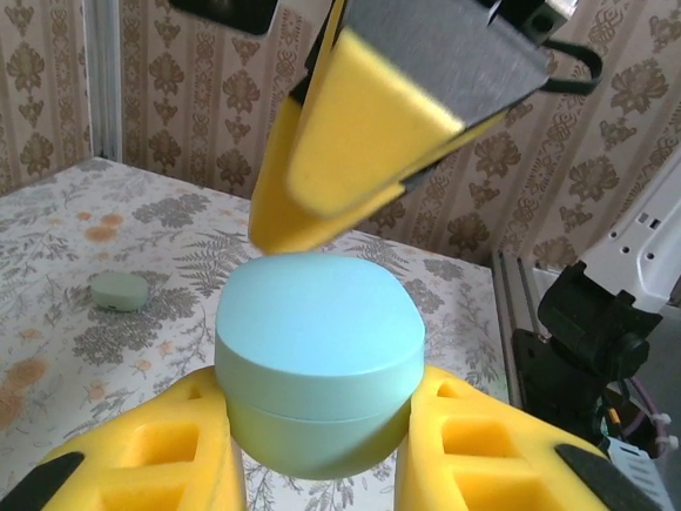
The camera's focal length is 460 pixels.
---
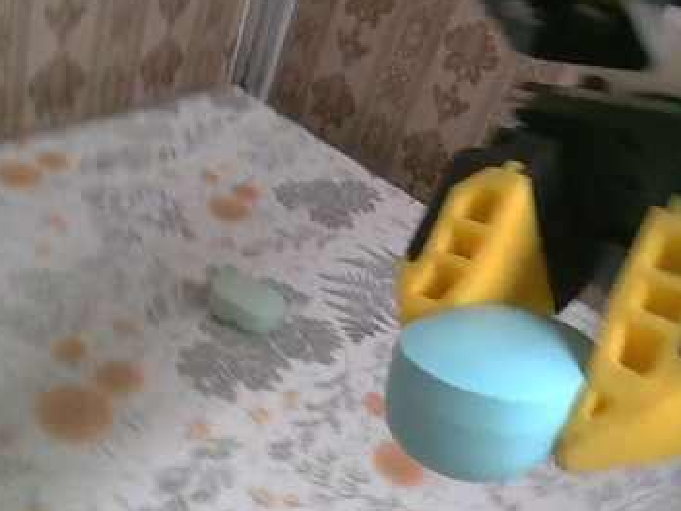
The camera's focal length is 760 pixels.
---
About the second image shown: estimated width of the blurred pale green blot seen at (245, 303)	42mm
